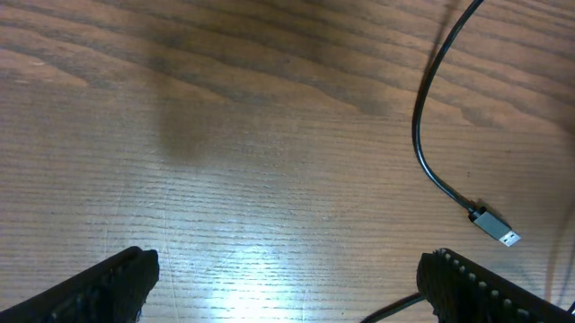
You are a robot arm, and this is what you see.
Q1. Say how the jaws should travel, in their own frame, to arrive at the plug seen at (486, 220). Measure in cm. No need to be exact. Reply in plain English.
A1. Go 15 cm right, 6 cm down and 11 cm forward.

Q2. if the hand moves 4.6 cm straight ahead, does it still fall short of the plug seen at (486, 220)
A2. yes

